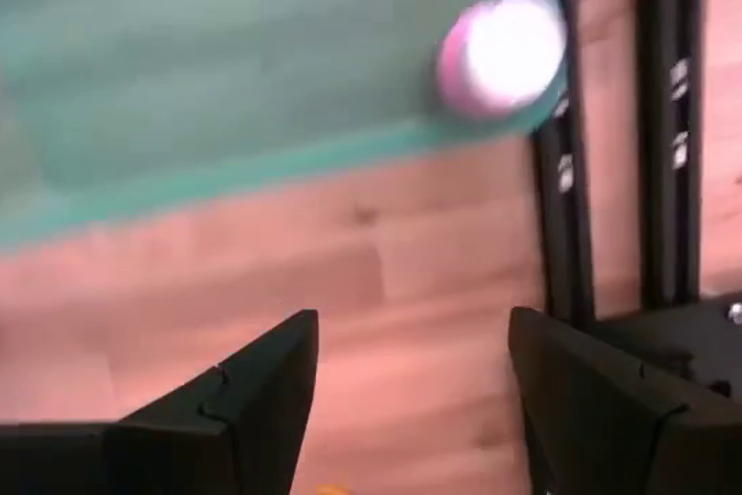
The green tray at (133, 107) is staying where it is; to get the pink paint bottle at (503, 48) there, must it go farther from the camera or closer to it?
Answer:
farther
Which direction, right or left, gets the pink paint bottle at (503, 48) over to the green tray at (133, 107)?
Answer:
left
